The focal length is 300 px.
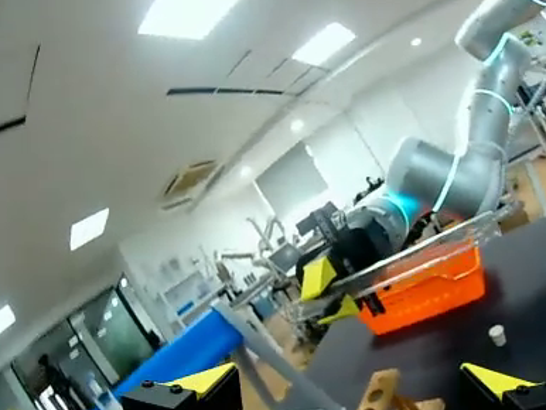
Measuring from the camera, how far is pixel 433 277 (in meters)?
0.467

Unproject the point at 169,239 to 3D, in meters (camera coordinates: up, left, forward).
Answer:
(-0.548, 1.905, 5.216)

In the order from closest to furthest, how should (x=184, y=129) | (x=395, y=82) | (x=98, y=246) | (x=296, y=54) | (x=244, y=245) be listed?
(x=296, y=54) < (x=184, y=129) < (x=98, y=246) < (x=395, y=82) < (x=244, y=245)

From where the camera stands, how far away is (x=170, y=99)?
2.511 metres

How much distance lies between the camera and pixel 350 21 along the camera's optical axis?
2.730 meters

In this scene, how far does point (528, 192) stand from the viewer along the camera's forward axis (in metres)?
2.491

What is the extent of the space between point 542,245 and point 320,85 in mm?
3848

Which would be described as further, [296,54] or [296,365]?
[296,54]

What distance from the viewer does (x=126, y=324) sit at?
5.163 m

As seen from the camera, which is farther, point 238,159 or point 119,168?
point 238,159

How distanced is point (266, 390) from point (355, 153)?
5.370 metres

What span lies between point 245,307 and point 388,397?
3.117m

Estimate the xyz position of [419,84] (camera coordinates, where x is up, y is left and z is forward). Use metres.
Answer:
(2.197, -2.335, 4.448)

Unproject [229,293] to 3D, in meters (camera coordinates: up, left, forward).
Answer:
(-1.532, 0.808, 5.181)

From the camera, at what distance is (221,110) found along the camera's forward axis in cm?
330.7

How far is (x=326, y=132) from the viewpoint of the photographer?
222.65 inches

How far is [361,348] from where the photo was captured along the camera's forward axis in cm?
57.2

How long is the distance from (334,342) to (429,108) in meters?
4.924

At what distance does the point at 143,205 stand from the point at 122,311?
253.6 cm

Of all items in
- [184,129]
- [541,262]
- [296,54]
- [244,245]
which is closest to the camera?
[541,262]

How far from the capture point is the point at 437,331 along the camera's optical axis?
0.440 meters

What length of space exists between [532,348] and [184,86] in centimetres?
280.0

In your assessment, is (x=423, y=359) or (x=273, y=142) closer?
(x=423, y=359)
